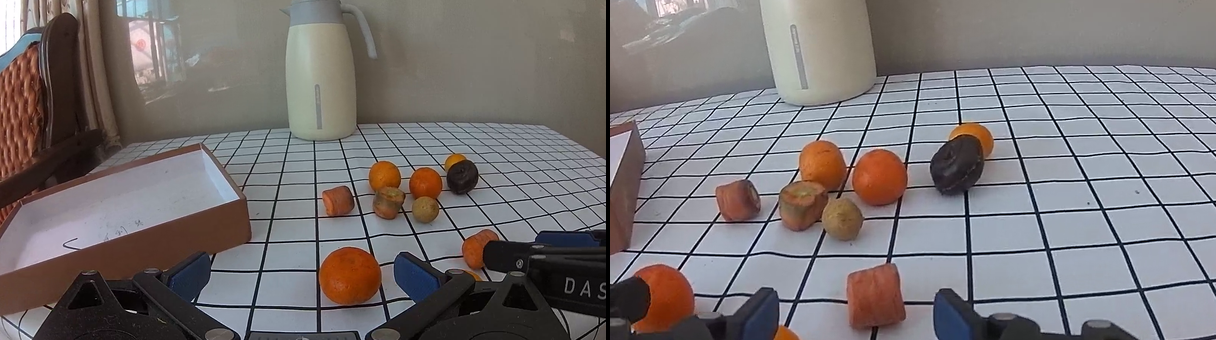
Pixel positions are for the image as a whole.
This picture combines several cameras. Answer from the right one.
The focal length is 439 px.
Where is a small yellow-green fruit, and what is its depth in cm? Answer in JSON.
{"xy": [843, 218], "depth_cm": 26.4}
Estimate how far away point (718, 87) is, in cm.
69.0
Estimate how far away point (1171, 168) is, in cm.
28.5
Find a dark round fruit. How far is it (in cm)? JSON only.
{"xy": [958, 165], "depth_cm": 29.0}
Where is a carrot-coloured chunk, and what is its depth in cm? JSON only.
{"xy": [875, 294], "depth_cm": 20.0}
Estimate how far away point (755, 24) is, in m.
0.626
